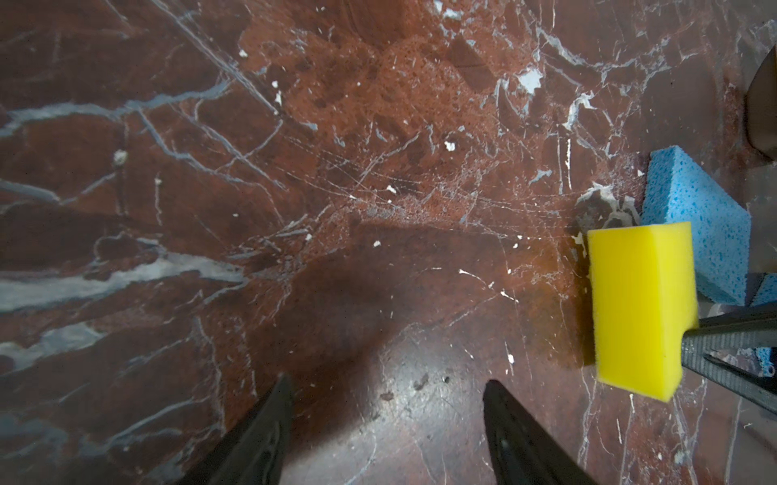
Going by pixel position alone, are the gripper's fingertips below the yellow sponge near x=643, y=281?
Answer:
Yes.
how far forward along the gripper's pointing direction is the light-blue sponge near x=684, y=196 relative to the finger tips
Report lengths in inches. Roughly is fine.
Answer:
About 5 in along the axis.
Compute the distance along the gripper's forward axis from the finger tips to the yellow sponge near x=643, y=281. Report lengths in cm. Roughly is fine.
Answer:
Close to 6 cm.
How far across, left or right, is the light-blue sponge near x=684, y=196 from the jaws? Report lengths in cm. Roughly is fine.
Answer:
It comes to 22 cm to the right.
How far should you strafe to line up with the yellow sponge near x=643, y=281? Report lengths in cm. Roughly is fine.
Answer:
Something like 14 cm to the right.
